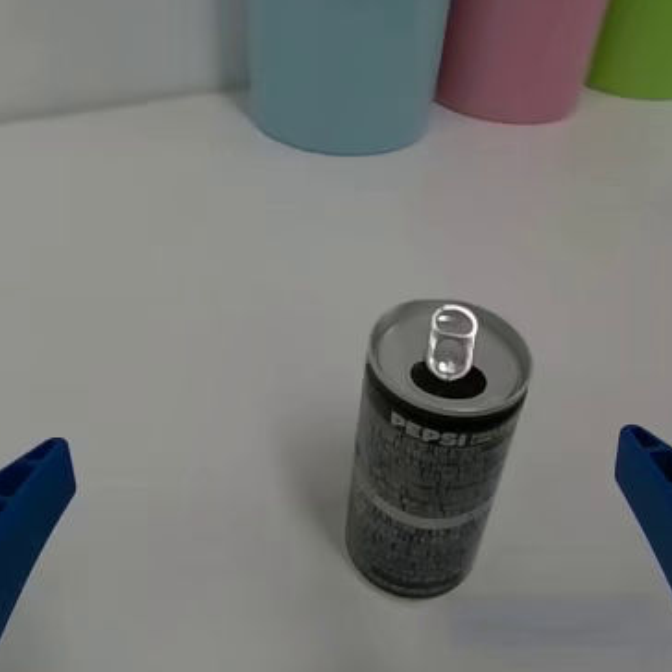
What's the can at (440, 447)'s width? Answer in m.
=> about 0.048 m
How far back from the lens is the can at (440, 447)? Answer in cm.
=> about 21.7 cm
